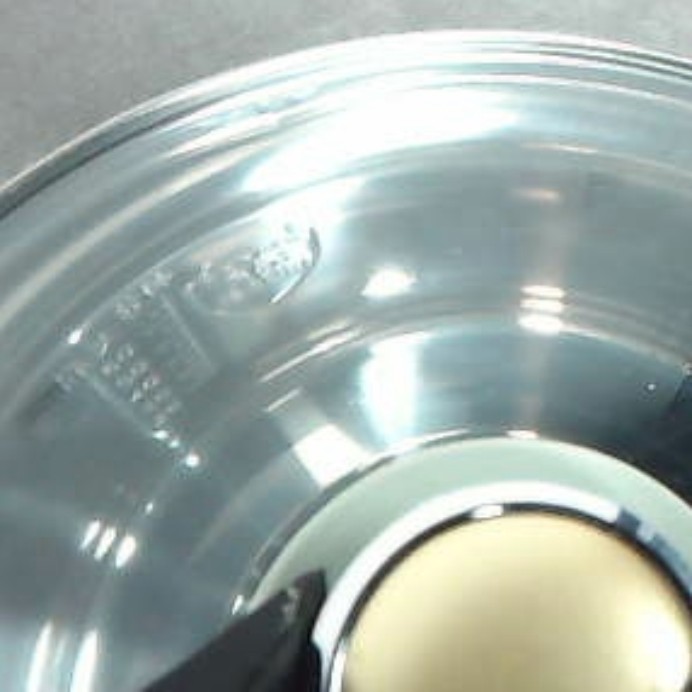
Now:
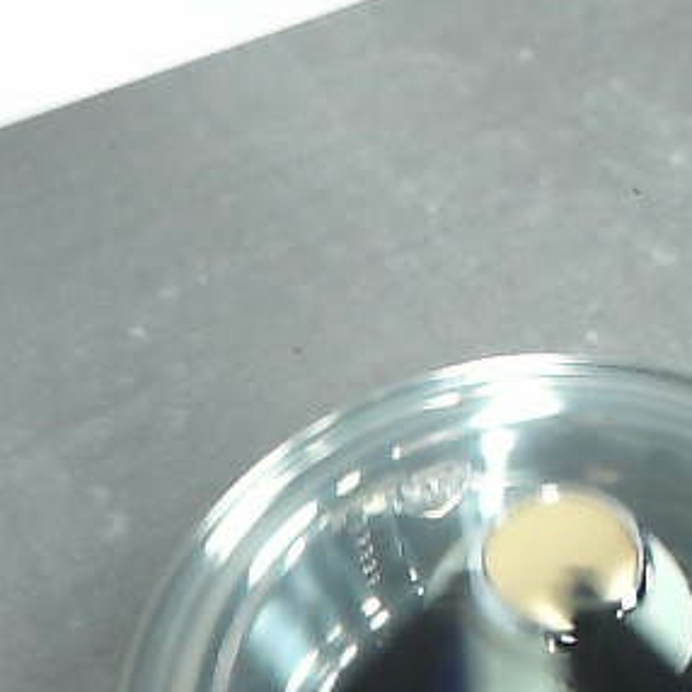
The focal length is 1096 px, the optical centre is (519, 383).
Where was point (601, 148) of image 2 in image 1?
out of view
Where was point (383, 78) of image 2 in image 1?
out of view
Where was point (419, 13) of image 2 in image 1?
out of view
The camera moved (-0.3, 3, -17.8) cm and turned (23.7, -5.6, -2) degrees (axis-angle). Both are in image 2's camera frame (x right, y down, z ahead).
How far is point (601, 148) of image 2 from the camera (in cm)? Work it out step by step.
In image 1: out of view, so can't triangulate
Depth by eye ≈ 68.6 cm
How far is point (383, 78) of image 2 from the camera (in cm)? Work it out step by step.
In image 1: out of view, so can't triangulate
Depth by eye ≈ 73.8 cm
